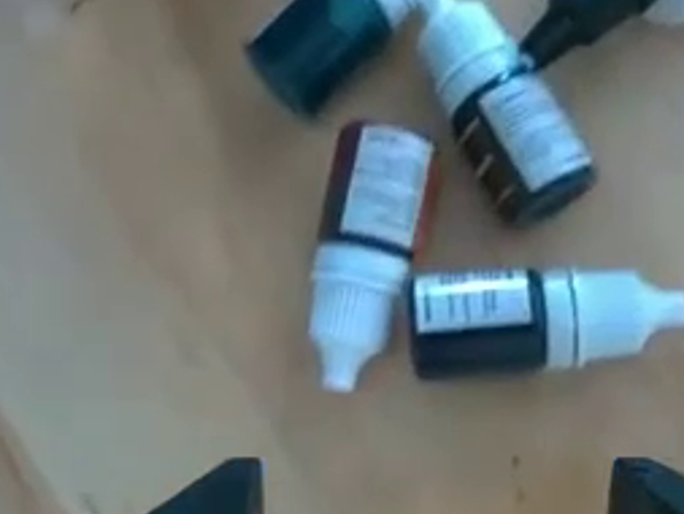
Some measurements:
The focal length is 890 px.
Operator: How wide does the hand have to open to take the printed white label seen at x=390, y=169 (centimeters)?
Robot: The physical width of the printed white label seen at x=390, y=169 comes out to 1.3 cm.
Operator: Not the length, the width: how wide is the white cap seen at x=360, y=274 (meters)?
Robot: The estimated width of the white cap seen at x=360, y=274 is 0.014 m.
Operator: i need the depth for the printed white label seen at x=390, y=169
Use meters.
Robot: The camera is separated from the printed white label seen at x=390, y=169 by 0.155 m.
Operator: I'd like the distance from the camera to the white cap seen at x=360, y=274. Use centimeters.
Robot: From the viewpoint of this photo, the white cap seen at x=360, y=274 is 15.4 cm away.
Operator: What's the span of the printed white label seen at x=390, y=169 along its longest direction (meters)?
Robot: The estimate for the length of the printed white label seen at x=390, y=169 is 0.020 m.
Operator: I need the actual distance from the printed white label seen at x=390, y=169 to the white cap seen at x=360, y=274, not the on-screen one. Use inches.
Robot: distance from the printed white label seen at x=390, y=169 to the white cap seen at x=360, y=274 is roughly 0.8 in
